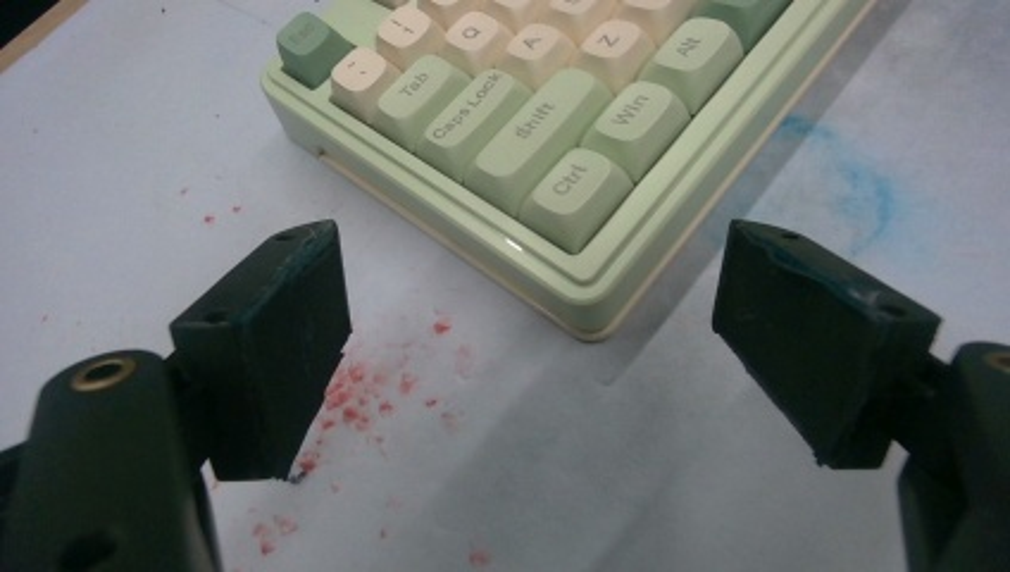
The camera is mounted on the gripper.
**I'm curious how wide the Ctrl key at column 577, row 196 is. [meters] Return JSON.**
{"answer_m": 0.023}

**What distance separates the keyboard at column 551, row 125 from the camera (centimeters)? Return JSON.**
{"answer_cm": 12.6}

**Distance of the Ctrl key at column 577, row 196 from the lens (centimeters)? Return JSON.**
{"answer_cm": 11.5}

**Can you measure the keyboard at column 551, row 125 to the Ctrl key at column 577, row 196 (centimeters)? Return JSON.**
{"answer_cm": 2.2}

